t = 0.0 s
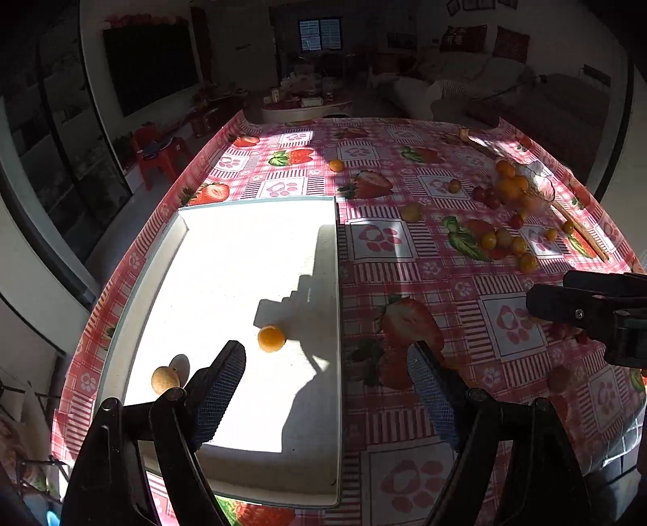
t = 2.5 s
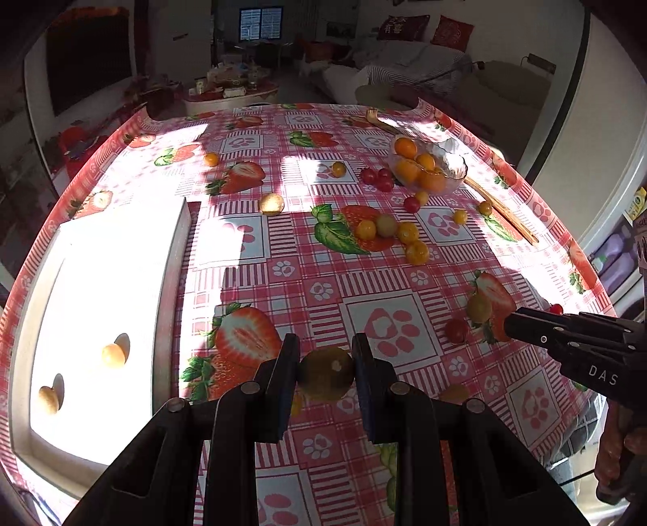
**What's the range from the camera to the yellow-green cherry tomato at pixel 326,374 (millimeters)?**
~101 millimeters

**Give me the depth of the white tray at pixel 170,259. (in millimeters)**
~176 millimeters

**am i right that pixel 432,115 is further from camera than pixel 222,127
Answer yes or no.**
yes

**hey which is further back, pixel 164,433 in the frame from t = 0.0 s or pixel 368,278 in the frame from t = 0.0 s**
pixel 368,278 in the frame from t = 0.0 s

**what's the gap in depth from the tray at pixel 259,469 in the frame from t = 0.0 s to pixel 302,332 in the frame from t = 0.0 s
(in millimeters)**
~71 millimeters

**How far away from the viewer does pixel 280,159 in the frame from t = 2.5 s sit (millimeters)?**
~343 millimeters

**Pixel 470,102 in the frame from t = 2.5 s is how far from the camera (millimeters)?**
~1042 millimeters

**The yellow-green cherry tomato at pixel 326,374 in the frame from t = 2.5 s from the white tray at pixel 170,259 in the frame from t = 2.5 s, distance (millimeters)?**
~159 millimeters

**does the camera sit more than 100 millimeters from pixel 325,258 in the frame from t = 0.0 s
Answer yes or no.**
yes

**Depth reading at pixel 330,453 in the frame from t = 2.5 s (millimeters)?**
~135 millimeters

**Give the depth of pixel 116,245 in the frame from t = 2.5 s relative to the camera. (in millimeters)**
~210 millimeters

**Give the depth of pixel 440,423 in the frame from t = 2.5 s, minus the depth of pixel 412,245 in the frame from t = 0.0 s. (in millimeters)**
-201 millimeters

